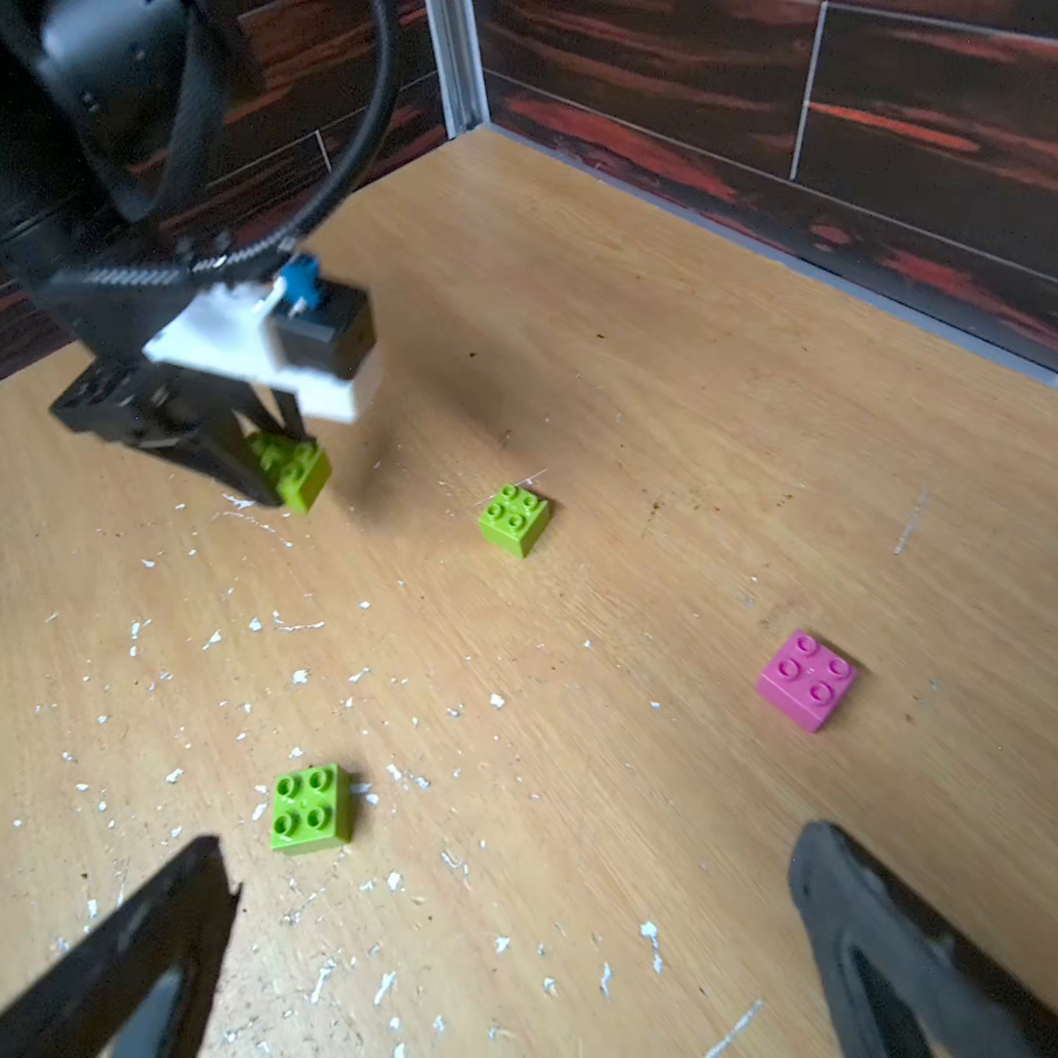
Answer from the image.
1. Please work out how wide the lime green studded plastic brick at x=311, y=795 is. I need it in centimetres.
3.6cm.
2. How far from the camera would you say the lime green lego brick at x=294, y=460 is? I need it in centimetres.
33.8cm.
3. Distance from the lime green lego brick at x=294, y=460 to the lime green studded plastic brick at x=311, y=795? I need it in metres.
0.166m.
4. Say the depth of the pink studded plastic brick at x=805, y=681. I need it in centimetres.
27.9cm.
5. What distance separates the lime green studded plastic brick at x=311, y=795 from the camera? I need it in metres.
0.286m.
